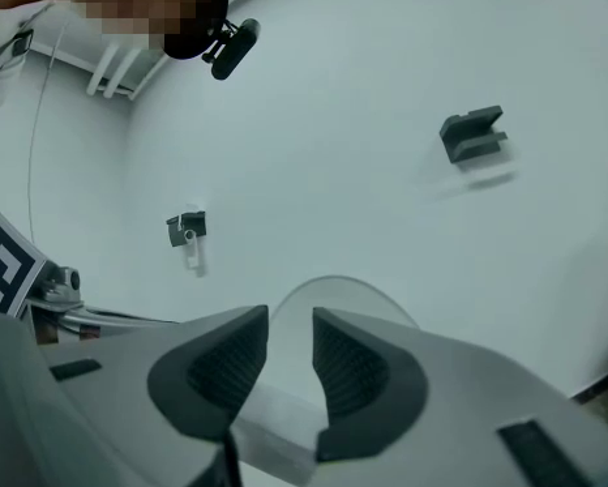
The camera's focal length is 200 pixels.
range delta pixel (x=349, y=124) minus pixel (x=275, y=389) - 208 mm
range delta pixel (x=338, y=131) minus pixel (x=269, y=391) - 219 mm
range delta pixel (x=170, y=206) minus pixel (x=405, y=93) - 489 mm
